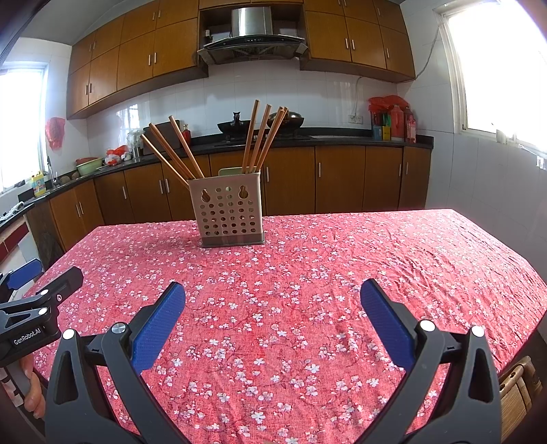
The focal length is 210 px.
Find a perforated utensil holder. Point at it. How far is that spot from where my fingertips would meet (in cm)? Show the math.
Where the fingertips would meet: at (274, 280), depth: about 12.9 cm
Perforated utensil holder: at (226, 204), depth: about 38.4 cm
Forward = object depth - fingertip depth = 38.4 - 12.9 = 25.5 cm
Right of the fingertips: about -8.7 cm
Down from the fingertips: about -6.9 cm
Total distance = sqrt(forward^2 + right^2 + down^2) = sqrt(25.5^2 + (-8.7)^2 + (-6.9)^2) = 27.8 cm
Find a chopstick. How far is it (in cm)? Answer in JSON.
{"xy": [245, 162], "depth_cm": 35.0}
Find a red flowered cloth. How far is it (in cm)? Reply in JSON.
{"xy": [274, 350], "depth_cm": 20.4}
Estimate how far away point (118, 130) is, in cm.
172.5
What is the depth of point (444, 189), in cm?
140.8
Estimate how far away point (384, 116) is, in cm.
173.2
